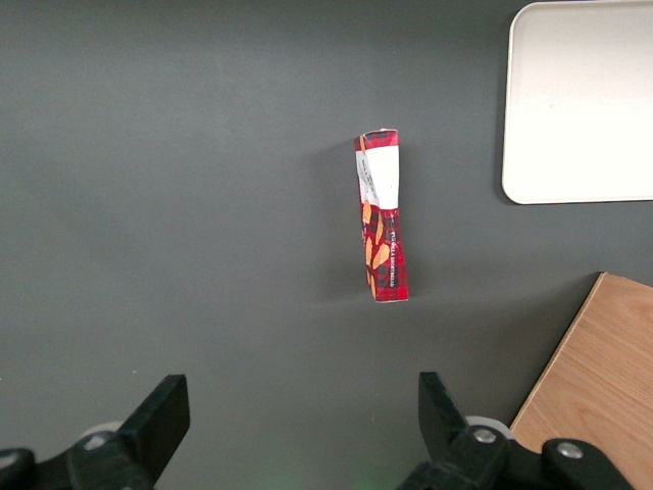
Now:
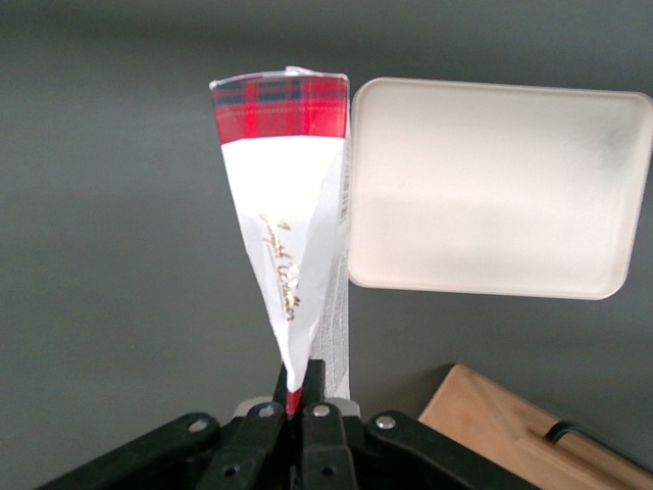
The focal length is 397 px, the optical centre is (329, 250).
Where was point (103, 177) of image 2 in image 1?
[270, 121]
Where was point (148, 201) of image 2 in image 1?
[313, 142]
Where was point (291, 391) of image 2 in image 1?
on the gripper
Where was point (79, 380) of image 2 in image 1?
[248, 323]
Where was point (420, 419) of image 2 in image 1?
[573, 325]
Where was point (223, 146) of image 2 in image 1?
moved
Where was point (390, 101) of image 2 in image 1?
[540, 25]
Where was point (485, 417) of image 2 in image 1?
out of view
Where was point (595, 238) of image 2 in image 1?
out of view
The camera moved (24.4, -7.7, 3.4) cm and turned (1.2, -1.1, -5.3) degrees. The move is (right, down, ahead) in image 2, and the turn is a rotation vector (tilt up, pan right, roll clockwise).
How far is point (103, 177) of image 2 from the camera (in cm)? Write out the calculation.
Match in image 1: (270, 121)
Lens distortion: small
Corrected for the turn = (270, 121) rotated by (-1.2, 1.1, 5.3) degrees = (290, 126)
Parallax in x = 290 - 103 = 187 px
Pixels from centre = 290 - 329 = -39 px
Depth = (focal length * move right - pixels from centre * move ahead) / parallax = (397 * 24.4 - (-39) * 3.4) / 187 = (9686.8 - (-132.6)) / 187 = 9819.4 / 187 = 52.5 cm
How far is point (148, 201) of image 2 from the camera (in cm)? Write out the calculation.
Match in image 1: (313, 142)
Lens distortion: small
Corrected for the turn = (313, 142) rotated by (-1.2, 1.1, 5.3) degrees = (330, 150)
Parallax in x = 330 - 148 = 182 px
Pixels from centre = 330 - 329 = 1 px
Depth = (focal length * move right - pixels from centre * move ahead) / parallax = (397 * 24.4 - 1 * 3.4) / 182 = (9686.8 - 3.4) / 182 = 9683.4 / 182 = 53.2 cm
